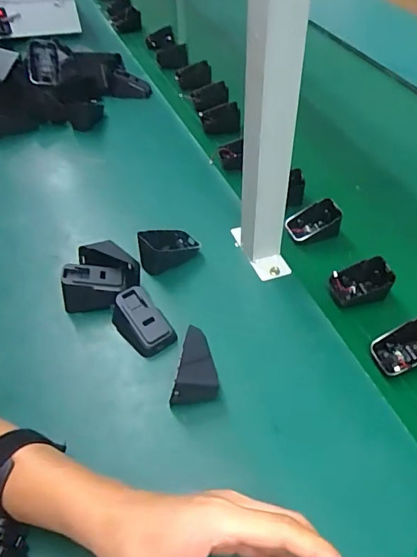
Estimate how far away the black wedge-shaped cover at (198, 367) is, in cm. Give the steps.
Edges: (193, 325), (173, 408)
Actual span: about 8.2 cm
Span in the image = sqrt((193 - 173)^2 + (408 - 325)^2) = 85 px
Focal length: about 450 px
Distance from the camera = focal length * actual span / span in the image = 450 * 8.2 / 85 = 43.4 cm
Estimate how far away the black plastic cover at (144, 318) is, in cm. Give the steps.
Edges: (118, 294), (162, 351)
Actual span: about 7.5 cm
Span in the image = sqrt((162 - 118)^2 + (351 - 294)^2) = 72 px
Distance from the camera = focal length * actual span / span in the image = 450 * 7.5 / 72 = 46.9 cm
